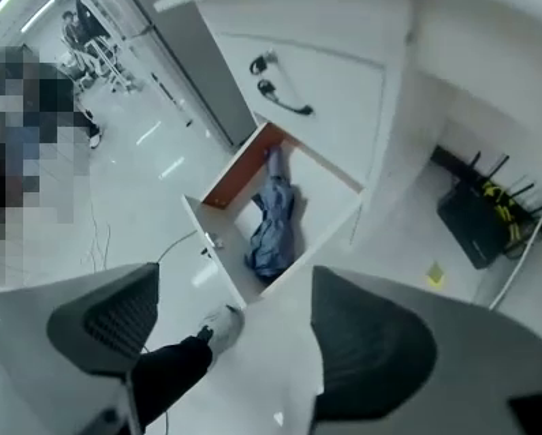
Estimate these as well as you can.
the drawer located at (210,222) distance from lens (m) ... 0.50
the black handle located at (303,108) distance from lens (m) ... 0.25
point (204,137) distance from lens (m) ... 1.13
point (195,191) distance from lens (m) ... 1.02
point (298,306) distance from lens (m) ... 0.63
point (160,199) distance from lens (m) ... 1.07
